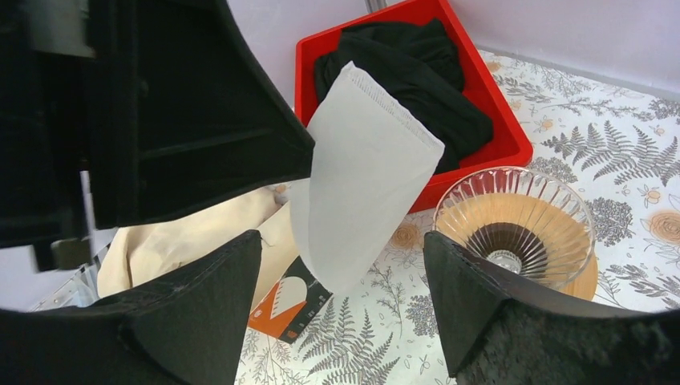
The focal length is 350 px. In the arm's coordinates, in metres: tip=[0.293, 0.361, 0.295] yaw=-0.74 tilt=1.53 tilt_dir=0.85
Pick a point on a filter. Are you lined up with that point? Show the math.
Filter: at (361, 193)
Where the gripper would land if lowered vertically: (431, 369)
Offset right in the image ≈ 0.011 m (measured parallel to the ground, though from here the point appears left of the landing spot)
Offset up in the image ≈ 0.019 m
Image right, in the arm's axes = (cos(yaw), sin(yaw)) = (cos(-0.74), sin(-0.74)) = (0.738, -0.674)
Image up, in the arm's axes = (-sin(yaw), cos(yaw)) = (0.674, 0.738)
Move = offset right × image right + offset up × image up = 0.011 × (0.738, -0.674) + 0.019 × (0.674, 0.738) = (0.021, 0.007) m
Goal = tip + move = (0.293, 0.361) + (0.021, 0.007) = (0.314, 0.368) m
Length of the move = √(0.021² + 0.007²) = 0.022 m
Lined up (within 0.02 m)? 0.022 ≥ 0.02, so no
